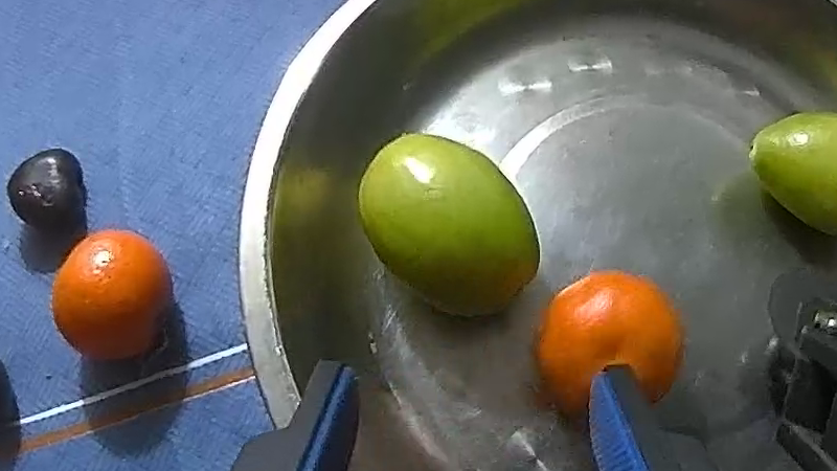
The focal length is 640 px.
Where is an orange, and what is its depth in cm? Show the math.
Location: (604, 319)
Endpoints: (536, 354), (680, 325)
Span in the image = sqrt((680 - 536)**2 + (354 - 325)**2) = 147 px
Actual span ~ 3.7 cm
Distance from the camera = focal length * actual span / span in the image = 640 * 3.7 / 147 = 16.1 cm
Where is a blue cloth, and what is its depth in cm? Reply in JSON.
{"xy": [133, 30], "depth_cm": 21.6}
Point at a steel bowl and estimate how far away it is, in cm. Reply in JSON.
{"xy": [615, 59], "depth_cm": 22.0}
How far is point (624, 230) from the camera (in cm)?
19.4
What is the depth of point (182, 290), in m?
0.177
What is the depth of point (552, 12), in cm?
21.8
